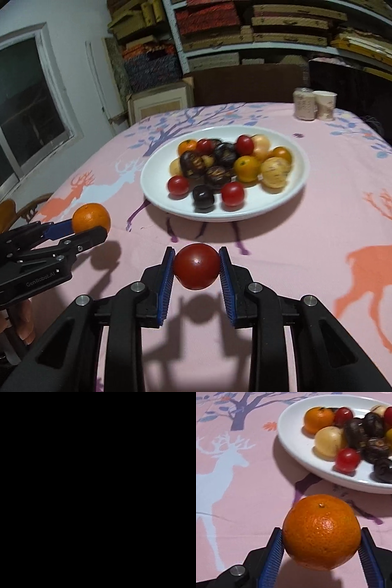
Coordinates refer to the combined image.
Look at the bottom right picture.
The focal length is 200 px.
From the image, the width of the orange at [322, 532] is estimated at 4.3 cm.
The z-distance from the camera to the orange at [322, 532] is 9.9 cm.
